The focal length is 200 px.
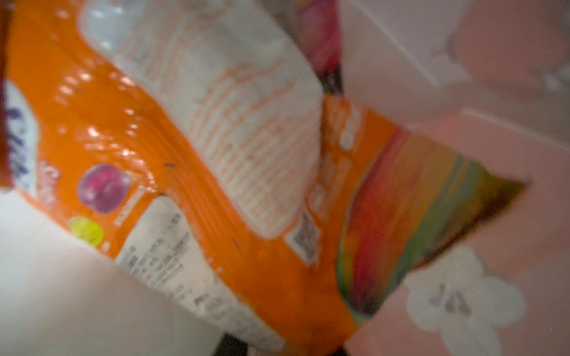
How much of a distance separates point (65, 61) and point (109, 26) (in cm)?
1.4

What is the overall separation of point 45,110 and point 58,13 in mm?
21

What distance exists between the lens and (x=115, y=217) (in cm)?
5.6

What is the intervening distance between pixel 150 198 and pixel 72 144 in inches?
0.86

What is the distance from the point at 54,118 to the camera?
4.9cm

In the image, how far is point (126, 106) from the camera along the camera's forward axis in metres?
0.052

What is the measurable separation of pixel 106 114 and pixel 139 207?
0.024 metres

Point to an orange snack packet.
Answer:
[216, 184]

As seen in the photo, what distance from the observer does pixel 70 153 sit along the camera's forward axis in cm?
5.1

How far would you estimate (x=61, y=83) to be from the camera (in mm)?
49

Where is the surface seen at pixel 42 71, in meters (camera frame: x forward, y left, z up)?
(0.048, 0.056, 0.028)

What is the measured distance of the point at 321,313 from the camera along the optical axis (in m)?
0.069

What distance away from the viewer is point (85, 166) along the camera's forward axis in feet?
0.170

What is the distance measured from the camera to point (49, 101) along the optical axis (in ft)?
0.159

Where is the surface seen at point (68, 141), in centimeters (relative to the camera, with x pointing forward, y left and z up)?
(5.0, 5.3, 1.3)
